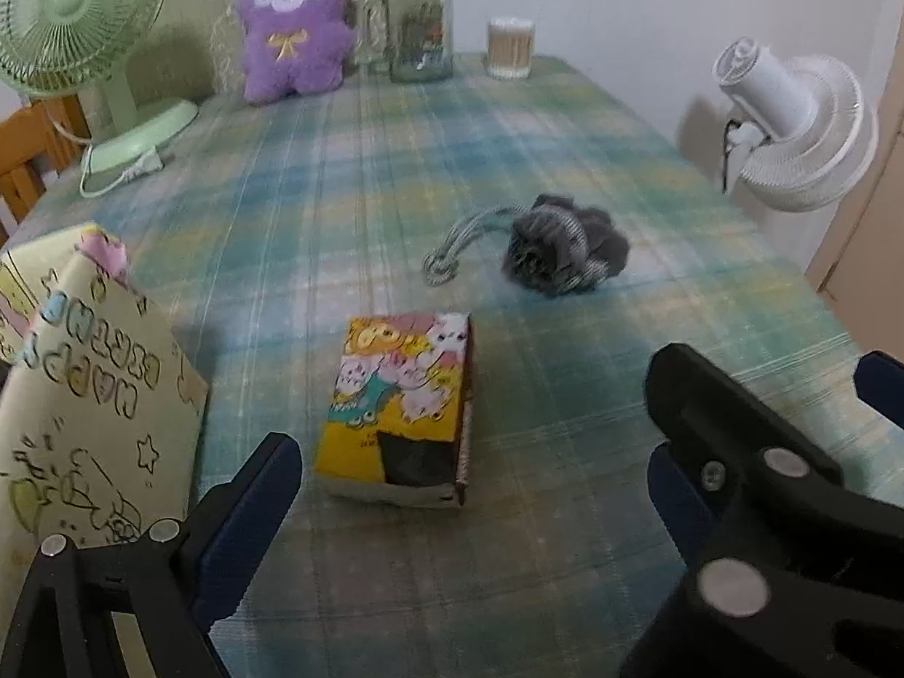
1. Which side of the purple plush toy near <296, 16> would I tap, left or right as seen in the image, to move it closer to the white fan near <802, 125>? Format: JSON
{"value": "left"}
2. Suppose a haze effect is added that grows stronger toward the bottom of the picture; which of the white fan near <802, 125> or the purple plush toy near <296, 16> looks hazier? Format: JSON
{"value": "the white fan"}
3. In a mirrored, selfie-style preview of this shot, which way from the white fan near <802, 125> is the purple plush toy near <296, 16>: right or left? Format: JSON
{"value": "right"}
